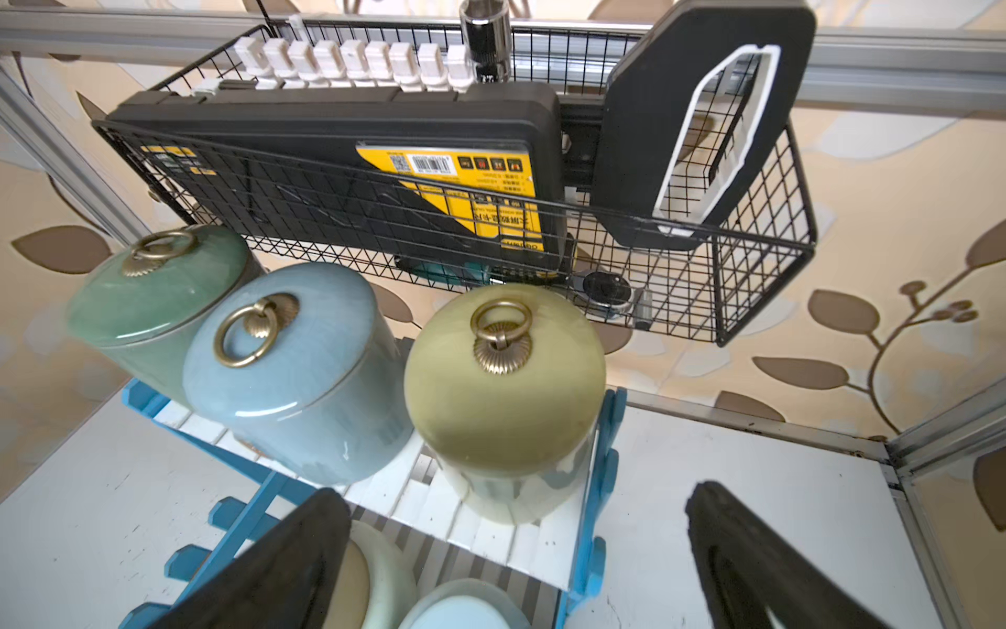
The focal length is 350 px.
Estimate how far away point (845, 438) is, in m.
0.482
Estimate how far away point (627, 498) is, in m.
0.441
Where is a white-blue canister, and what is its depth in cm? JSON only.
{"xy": [295, 365], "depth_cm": 13.9}
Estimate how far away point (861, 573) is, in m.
0.384
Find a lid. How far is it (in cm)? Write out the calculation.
Location: (159, 282)
Edges: (133, 244), (178, 325)
Apparent span = √((178 - 133)² + (325 - 244)²) = 93 px
Real span ≈ 4.7 cm
Depth = focal length · real span / apparent span = 350 · 4.7 / 93 = 17.7 cm
